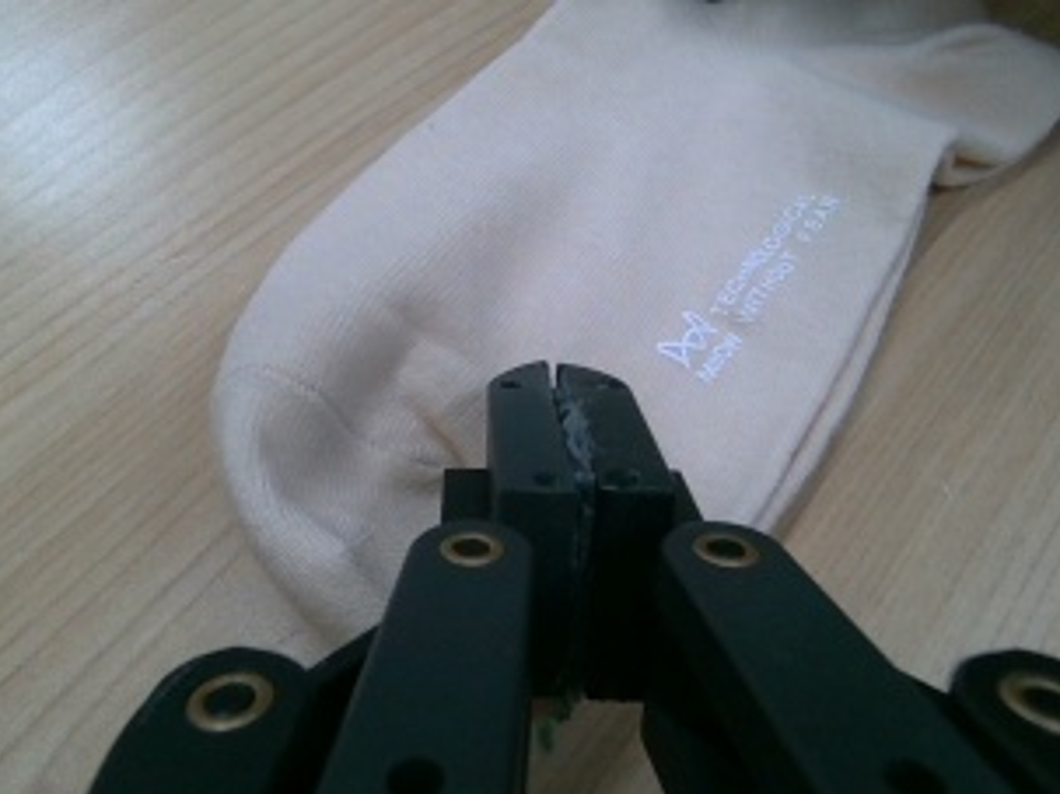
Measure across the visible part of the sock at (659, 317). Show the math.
Physical size: about 8.9 cm
Opposite edges: (405, 140), (829, 437)
Apparent size = sqrt((829 - 405)^2 + (437 - 140)^2) = 518 px
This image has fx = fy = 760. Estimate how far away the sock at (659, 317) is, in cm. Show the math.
Distance = focal length * physical size / apparent size = 760 * 8.9 / 518 = 13.1 cm
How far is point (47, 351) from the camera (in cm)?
12.6
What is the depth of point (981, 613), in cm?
10.7
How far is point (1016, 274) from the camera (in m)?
0.137
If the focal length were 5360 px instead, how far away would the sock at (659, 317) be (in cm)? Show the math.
Distance = focal length * physical size / apparent size = 5360 * 8.9 / 518 = 92.1 cm
